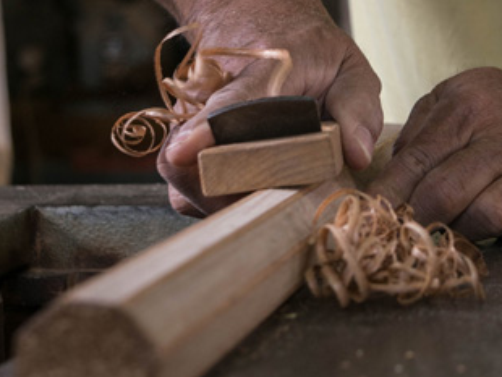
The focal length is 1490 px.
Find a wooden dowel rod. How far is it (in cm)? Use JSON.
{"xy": [167, 314], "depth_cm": 58.5}
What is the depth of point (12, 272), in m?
1.072
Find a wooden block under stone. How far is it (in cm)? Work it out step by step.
Pixel: (271, 162)
Edges: (201, 175), (340, 151)
Span in pixels = √((340 - 201)² + (175 - 151)²) = 141 px
True span ≈ 7.5 cm
Distance = focal length × true span / span in pixels = 1490 × 7.5 / 141 = 79.3 cm
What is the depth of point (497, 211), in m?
0.943
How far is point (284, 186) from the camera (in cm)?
79.5
